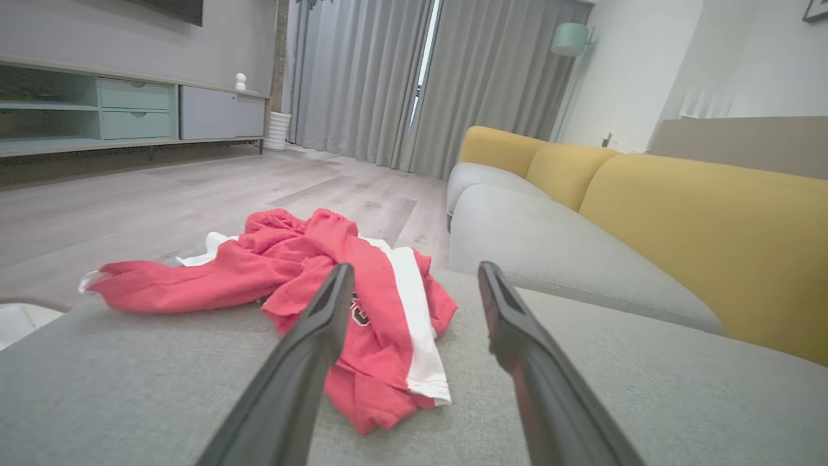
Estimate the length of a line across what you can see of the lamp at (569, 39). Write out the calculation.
True size: about 28.5 cm
Edges: (553, 37), (587, 42)
Size in the image = sqrt((587 - 553)^2 + (42 - 37)^2) = 34 px
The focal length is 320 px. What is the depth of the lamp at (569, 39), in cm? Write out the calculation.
Distance from the camera = focal length * true size / size in the image = 320 * 28.5 / 34 = 268.2 cm
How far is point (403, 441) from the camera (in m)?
0.208
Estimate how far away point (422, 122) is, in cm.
349.9
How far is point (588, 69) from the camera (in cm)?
276.0
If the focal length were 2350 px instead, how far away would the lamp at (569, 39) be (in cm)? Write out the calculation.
Distance from the camera = focal length * true size / size in the image = 2350 * 28.5 / 34 = 1969.9 cm
